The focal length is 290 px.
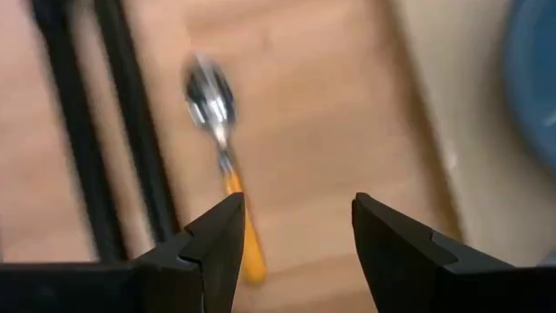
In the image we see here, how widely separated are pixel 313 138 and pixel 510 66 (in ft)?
0.504

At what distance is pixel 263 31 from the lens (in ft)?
0.805

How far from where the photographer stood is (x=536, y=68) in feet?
0.699

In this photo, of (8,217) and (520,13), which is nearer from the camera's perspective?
(520,13)

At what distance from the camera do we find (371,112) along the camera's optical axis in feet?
0.778

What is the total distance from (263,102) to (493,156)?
19.0 centimetres

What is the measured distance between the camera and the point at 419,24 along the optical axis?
23.0 cm

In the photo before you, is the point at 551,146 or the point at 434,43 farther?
the point at 434,43

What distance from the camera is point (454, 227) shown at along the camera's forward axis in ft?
0.764

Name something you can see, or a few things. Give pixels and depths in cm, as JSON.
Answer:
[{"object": "spoon", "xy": [219, 128], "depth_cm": 25.1}]

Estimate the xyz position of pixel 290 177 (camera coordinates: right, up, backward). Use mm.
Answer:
(10, -18, -246)

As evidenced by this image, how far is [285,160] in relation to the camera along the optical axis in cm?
24.6

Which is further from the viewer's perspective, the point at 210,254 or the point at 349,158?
the point at 349,158

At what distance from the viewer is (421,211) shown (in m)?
0.235

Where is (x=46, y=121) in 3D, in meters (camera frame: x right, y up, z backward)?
(-0.208, 0.031, -0.259)

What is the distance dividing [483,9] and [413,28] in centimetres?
5.7

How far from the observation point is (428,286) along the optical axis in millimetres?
61

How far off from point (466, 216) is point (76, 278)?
0.266 metres
